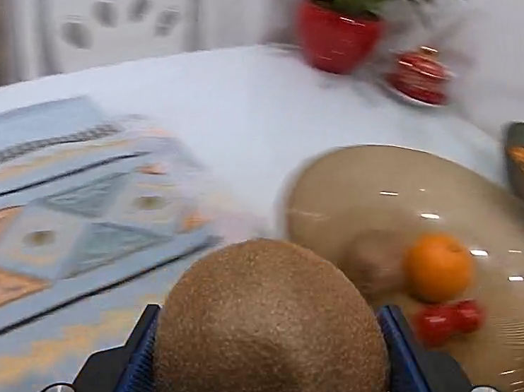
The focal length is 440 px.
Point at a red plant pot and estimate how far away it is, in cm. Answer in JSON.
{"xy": [338, 43], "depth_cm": 68.4}
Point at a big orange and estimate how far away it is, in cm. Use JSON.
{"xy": [436, 265], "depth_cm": 33.0}
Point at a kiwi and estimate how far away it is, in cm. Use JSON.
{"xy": [271, 352], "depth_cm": 8.2}
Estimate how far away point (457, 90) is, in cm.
71.7
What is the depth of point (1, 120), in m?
0.437
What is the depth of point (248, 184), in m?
0.434
